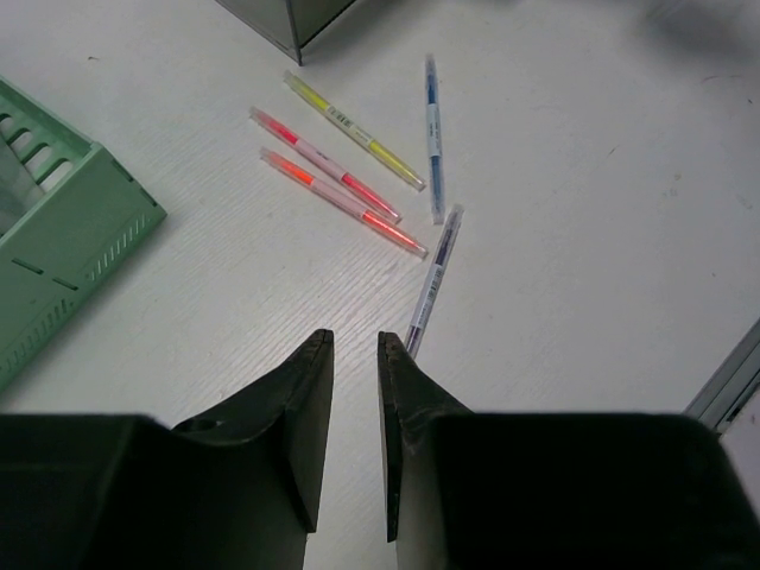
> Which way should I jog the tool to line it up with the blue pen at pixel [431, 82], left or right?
right
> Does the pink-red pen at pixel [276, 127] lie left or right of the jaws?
left
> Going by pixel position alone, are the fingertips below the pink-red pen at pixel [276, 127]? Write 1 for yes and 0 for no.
1
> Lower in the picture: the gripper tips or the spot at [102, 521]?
the spot at [102, 521]
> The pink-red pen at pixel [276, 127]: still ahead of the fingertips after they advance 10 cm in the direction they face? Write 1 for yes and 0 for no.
1
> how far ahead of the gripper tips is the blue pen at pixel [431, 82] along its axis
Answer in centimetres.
29.8
